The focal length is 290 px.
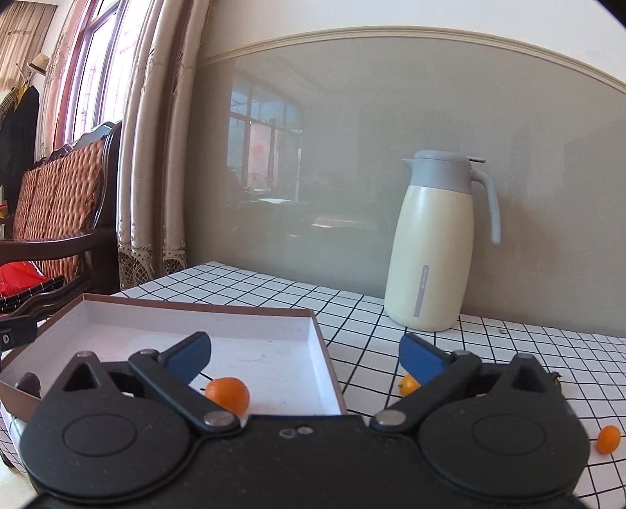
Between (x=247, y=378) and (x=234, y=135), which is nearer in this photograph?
(x=247, y=378)

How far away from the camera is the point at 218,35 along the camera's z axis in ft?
2.023

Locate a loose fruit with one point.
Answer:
(609, 439)

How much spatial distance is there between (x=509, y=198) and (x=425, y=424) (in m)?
0.550

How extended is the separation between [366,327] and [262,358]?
0.178 metres

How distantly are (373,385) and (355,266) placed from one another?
32.2 centimetres

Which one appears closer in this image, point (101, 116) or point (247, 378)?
point (247, 378)

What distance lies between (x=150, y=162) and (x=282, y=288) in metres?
0.449

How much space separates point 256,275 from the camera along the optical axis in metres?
0.638

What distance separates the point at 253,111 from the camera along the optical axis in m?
0.615

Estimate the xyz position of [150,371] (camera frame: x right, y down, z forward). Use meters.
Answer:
(-0.046, 0.031, 0.072)

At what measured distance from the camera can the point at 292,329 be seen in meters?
0.374

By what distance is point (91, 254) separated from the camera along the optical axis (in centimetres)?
66.2

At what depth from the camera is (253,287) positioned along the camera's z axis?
56.5 centimetres

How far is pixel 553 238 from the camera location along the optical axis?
413mm

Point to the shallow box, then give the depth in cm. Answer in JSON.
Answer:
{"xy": [321, 352], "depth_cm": 29.7}

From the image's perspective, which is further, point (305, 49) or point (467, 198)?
point (305, 49)

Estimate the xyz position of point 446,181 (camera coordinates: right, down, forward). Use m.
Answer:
(0.204, -0.123, 0.378)

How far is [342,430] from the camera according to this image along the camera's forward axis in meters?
0.054

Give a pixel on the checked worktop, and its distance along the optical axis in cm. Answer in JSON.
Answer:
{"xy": [353, 309], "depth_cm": 49.9}
